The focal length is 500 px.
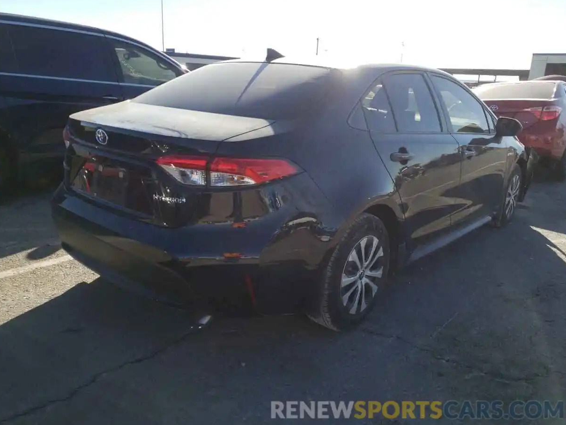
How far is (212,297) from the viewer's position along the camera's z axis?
7.81ft

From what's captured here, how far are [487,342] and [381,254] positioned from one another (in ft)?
2.64

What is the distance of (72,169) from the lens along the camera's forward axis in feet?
9.48

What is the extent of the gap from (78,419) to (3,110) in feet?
11.9

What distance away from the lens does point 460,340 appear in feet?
9.89

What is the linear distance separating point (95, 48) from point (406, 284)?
4.24 meters

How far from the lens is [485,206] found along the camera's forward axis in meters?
4.56

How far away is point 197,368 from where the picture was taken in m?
2.58

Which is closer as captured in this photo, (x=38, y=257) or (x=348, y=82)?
(x=348, y=82)

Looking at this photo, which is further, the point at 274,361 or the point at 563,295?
the point at 563,295

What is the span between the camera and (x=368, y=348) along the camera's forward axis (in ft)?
9.43

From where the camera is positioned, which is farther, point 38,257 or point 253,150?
point 38,257

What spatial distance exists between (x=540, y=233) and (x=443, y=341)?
2907 mm

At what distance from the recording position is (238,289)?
2.38 metres

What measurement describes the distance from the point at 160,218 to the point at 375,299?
1.54 meters

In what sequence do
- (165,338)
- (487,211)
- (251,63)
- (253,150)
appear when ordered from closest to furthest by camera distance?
(253,150)
(165,338)
(251,63)
(487,211)

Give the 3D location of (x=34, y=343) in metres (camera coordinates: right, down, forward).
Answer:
(-1.33, 0.70, 2.68)

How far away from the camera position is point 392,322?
3.19 m

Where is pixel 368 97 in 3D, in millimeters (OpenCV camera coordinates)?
(517, -696, 3037)

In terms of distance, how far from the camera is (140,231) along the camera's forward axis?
2403 mm

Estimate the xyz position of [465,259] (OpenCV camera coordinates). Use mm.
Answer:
(1601, 409, 4397)

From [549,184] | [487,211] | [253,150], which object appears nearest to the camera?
[253,150]

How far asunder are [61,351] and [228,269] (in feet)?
3.52
